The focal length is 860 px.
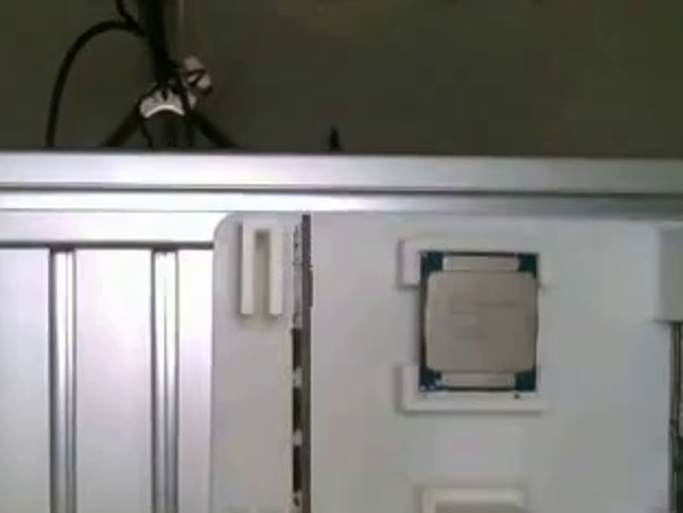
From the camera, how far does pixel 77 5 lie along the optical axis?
118.8 cm

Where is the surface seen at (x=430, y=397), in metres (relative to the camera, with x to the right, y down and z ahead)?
(0.033, 0.053, 0.326)

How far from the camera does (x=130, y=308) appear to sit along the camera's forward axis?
0.328 metres

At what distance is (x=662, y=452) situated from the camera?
0.348 metres

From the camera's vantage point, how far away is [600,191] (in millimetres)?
363

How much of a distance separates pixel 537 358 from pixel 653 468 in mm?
65

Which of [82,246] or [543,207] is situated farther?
[543,207]

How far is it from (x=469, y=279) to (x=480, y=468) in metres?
0.073

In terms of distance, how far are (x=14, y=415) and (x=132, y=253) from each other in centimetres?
7.8

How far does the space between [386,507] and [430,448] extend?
28 millimetres

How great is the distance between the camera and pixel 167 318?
0.330 metres

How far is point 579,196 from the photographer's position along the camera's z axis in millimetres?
364

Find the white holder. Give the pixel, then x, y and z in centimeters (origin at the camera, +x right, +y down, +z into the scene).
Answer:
(364,461), at (0.9, 7.8, 32.7)

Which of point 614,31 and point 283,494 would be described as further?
point 614,31

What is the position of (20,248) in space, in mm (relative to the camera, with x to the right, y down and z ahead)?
(-124, -3, 323)

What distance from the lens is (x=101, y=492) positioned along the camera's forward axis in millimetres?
319

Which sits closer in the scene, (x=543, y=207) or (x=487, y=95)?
(x=543, y=207)

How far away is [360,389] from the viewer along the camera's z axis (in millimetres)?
330
